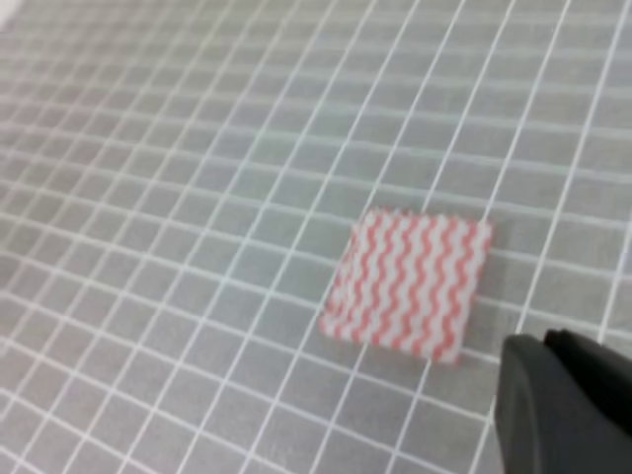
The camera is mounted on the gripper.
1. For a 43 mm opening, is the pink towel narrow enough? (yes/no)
No
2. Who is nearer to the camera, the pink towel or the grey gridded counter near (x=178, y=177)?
The pink towel
